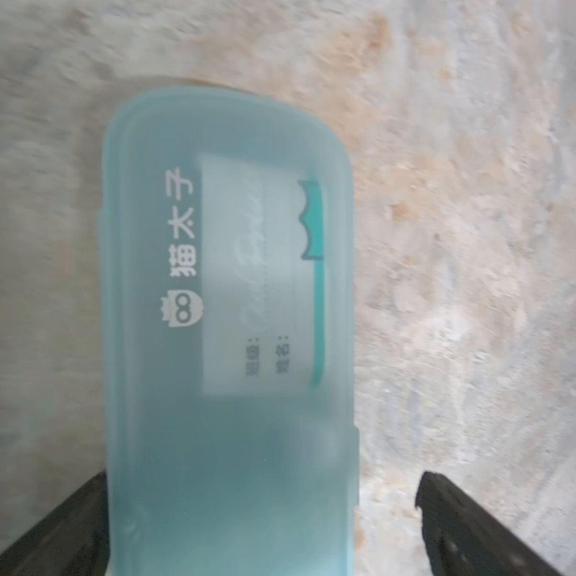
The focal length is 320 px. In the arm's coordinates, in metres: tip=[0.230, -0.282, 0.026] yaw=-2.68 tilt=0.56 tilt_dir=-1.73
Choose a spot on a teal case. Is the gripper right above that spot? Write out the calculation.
Teal case: pixel (227, 207)
Going straight down, the gripper lands at: (255, 457)
Gap right in the image ≈ -0.013 m
Gap up in the image ≈ 0.076 m
Image right, in the arm's axes = (cos(yaw), sin(yaw)) = (cos(-2.68), sin(-2.68)) = (-0.895, -0.445)
Image up, in the arm's axes = (-sin(yaw), cos(yaw)) = (0.445, -0.895)
Move = gap right * image right + gap up * image up = -0.013 * (-0.895, -0.445) + 0.076 * (0.445, -0.895) = (0.045, -0.062) m
Goal = tip + move = (0.230, -0.282) + (0.045, -0.062) = (0.275, -0.344) m
Distance to move = sqrt(0.045^2 + (-0.062)^2) = 0.077 m
Lined up (within 0.02 m)? 0.077 >= 0.02, so no
